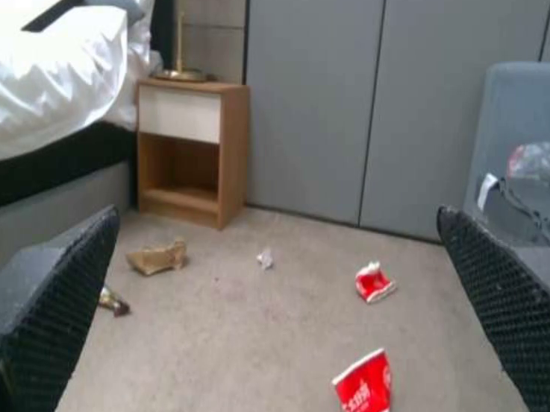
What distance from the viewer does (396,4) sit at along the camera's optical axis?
1373 millimetres

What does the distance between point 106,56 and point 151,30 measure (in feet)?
1.479

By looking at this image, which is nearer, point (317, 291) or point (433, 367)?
point (433, 367)

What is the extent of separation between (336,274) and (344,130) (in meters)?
0.512

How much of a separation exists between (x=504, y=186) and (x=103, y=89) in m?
1.201

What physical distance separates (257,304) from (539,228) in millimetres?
665

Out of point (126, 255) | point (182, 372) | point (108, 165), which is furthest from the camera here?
point (108, 165)

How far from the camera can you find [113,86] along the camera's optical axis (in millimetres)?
1104

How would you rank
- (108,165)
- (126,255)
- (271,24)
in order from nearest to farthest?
(126,255), (108,165), (271,24)

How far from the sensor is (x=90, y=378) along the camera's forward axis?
708mm

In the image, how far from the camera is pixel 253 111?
156.9 centimetres

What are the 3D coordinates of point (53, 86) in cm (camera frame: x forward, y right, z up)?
(92.9, -60.1, 24.3)

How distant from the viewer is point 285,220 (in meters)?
1.572

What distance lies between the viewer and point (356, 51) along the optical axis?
143.7cm

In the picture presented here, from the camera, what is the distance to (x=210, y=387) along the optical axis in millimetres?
727

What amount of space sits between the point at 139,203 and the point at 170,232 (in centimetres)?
19.8

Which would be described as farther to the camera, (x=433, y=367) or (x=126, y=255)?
(x=126, y=255)

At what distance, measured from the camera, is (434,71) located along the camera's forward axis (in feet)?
4.590

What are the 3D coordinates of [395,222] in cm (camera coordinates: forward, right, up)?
(154.9, 50.2, -5.2)

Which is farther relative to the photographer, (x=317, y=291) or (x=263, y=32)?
(x=263, y=32)

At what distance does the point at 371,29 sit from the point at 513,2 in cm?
46.9

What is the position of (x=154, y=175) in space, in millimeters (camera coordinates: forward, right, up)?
(1497, -515, 97)

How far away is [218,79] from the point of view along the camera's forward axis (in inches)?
61.07
